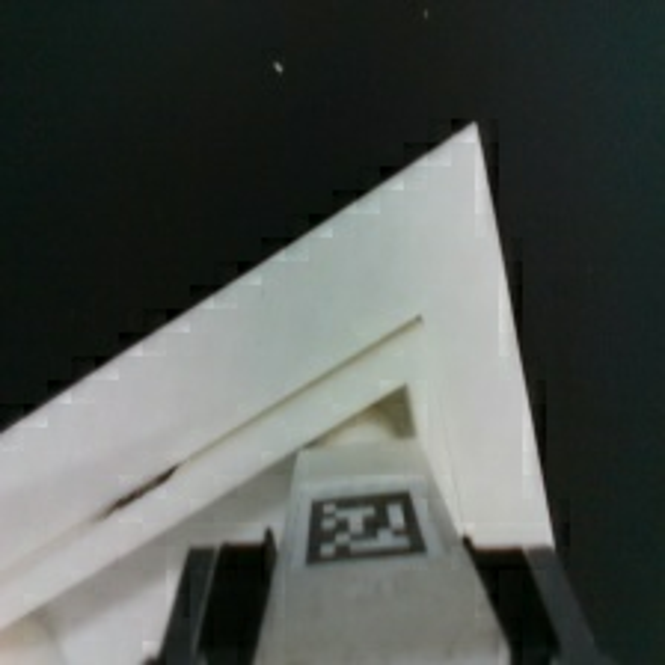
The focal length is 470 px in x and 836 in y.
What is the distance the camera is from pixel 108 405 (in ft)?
0.398

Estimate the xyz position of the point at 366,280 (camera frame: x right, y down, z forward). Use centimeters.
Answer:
(0.7, -0.6, 11.4)

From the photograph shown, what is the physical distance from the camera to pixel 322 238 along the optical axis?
114 millimetres

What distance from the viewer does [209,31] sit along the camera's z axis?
14.0cm

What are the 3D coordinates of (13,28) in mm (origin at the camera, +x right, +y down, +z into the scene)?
(-100, -52, 144)

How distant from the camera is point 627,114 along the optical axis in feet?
0.439

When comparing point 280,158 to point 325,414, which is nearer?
point 325,414

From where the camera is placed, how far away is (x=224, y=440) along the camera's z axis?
12.0 centimetres

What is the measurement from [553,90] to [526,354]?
0.044 metres

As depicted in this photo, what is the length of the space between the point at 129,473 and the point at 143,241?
0.044 metres

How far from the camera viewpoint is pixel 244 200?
0.472ft

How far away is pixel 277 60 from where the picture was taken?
0.457 ft

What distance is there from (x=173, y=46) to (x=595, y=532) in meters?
0.153

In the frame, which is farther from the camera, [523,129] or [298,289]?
[523,129]

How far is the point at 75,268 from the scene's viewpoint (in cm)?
14.9

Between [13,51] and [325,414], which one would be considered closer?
[325,414]

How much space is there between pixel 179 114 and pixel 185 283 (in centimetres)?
2.9

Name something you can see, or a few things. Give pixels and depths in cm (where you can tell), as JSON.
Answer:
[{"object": "large white panel", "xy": [328, 342], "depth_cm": 11.6}, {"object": "leg", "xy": [363, 535]}]
